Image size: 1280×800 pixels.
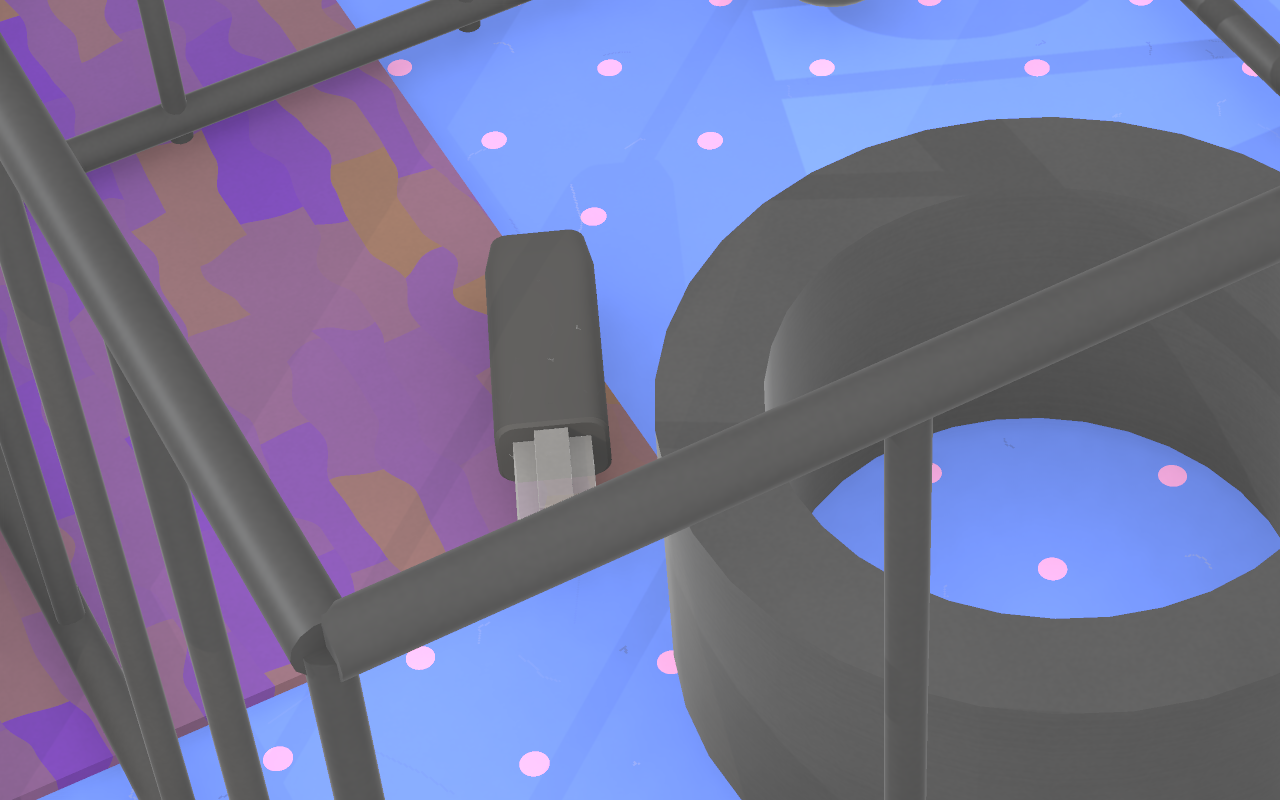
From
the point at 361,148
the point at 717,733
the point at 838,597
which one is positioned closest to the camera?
the point at 838,597

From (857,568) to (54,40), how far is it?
0.707ft

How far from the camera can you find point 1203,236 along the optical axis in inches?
10.38

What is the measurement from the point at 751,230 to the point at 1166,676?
9.2cm

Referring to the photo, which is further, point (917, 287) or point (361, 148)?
point (361, 148)

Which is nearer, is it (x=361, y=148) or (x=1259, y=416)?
(x=1259, y=416)

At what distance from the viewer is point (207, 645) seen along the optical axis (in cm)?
30.7

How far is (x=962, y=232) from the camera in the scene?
431 mm

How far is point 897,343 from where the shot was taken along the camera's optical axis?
443mm

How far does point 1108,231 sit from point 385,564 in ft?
0.378

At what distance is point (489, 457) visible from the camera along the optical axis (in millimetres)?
463

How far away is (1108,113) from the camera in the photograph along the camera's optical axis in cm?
50.9

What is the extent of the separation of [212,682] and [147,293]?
5.8 cm

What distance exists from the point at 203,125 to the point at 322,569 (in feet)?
0.908

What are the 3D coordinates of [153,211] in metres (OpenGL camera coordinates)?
(-0.080, 0.031, -0.504)

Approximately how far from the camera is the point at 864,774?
388 mm

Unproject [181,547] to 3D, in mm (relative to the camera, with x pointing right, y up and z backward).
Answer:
(-44, -14, -295)

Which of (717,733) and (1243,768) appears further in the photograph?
(717,733)

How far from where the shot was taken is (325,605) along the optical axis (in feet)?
0.795

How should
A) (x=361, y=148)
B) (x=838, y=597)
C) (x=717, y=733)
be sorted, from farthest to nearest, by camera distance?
(x=361, y=148) → (x=717, y=733) → (x=838, y=597)

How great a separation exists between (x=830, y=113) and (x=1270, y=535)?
11.2cm

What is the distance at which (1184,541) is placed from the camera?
0.447 metres

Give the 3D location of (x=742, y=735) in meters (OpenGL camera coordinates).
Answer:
(0.014, -0.044, -0.406)
